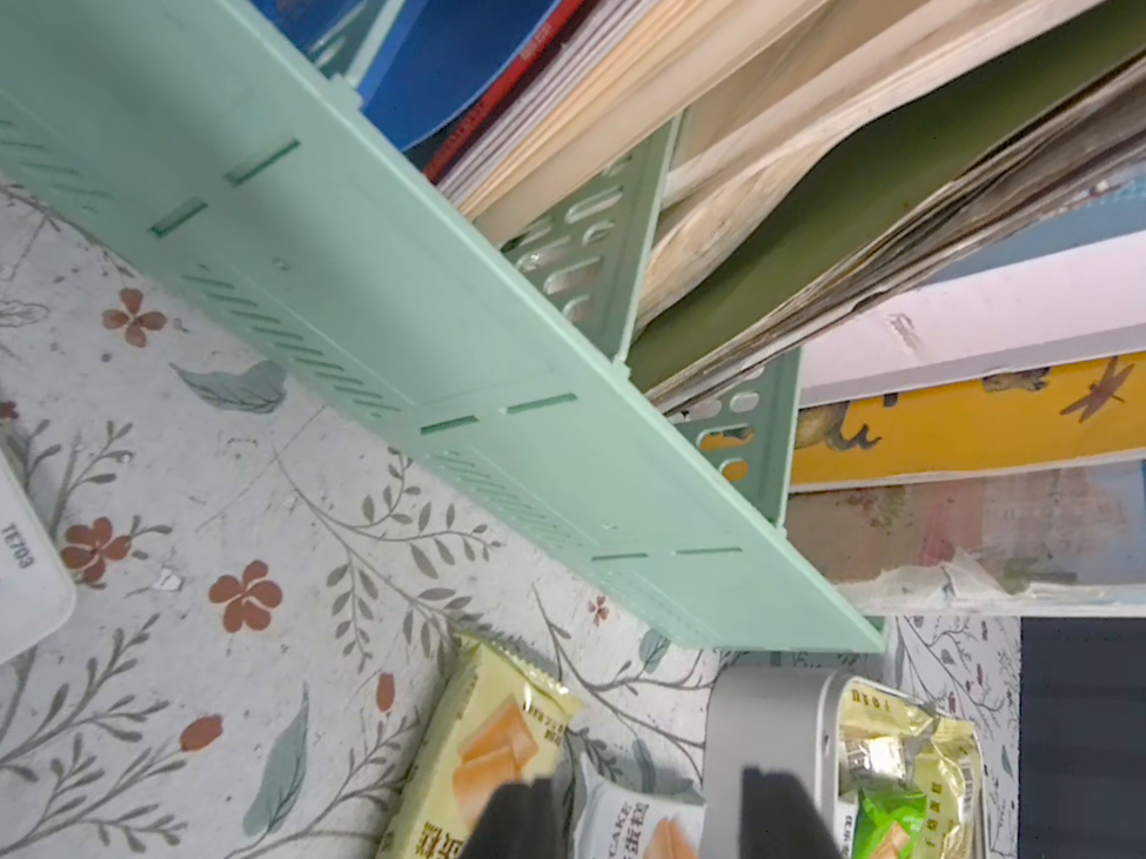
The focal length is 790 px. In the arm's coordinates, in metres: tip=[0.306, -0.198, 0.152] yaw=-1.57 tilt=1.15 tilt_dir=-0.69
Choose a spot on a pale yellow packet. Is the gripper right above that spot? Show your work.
Pale yellow packet: pixel (501, 713)
Spot straight below the gripper: (123, 740)
Error right in the image ≈ 0.095 m
Error up in the image ≈ -0.001 m
Image right, in the arm's axes = (cos(yaw), sin(yaw)) = (cos(-1.57), sin(-1.57)) = (0.001, -1.000)
Image up, in the arm's axes = (-sin(yaw), cos(yaw)) = (1.000, 0.001)
Move = error right * image right + error up * image up = 0.095 * (0.001, -1.000) + (-0.001) * (1.000, 0.001) = (-0.001, -0.095) m
Target = tip + move = (0.306, -0.198) + (-0.001, -0.095) = (0.305, -0.293) m
Distance to move = sqrt((-0.001)^2 + (-0.095)^2) = 0.095 m
Lined up (within 0.02 m)? 0.095 >= 0.02, so no
